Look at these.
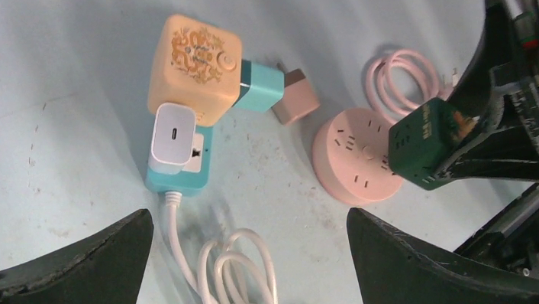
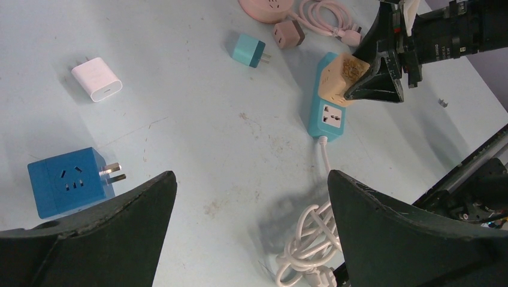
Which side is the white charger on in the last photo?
left
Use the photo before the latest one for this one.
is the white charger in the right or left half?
left
